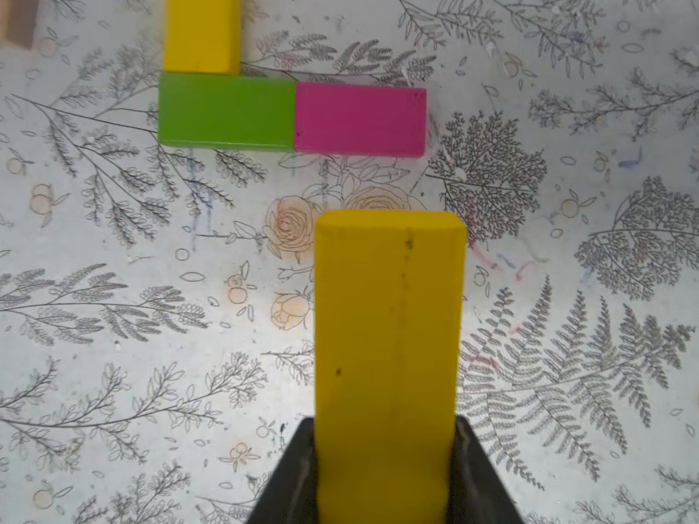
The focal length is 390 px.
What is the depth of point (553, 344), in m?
0.198
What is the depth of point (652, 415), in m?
0.201
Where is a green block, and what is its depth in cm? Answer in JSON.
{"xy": [227, 111], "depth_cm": 17.3}
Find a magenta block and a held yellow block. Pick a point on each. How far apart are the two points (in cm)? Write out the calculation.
Magenta block: pixel (361, 122), depth ≈ 17.6 cm
Held yellow block: pixel (389, 320), depth ≈ 7.5 cm
Offset in the image plane ≈ 6.0 cm
Depth offset = 17.6 - 7.5 = 10.1 cm
Straight-line distance = sqrt(offset in the image plane^2 + depth offset^2) = sqrt(6.0^2 + 10.1^2) = 11.7 cm
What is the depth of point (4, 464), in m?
0.185
